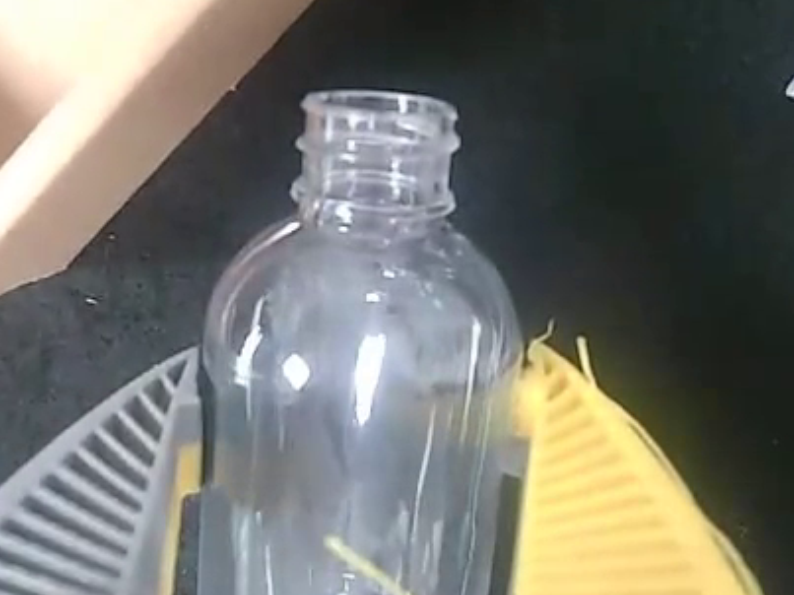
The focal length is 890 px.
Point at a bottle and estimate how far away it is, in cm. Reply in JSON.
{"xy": [361, 345], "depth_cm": 11.2}
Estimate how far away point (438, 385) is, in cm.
11.3
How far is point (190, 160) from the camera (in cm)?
18.0
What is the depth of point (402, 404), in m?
0.112
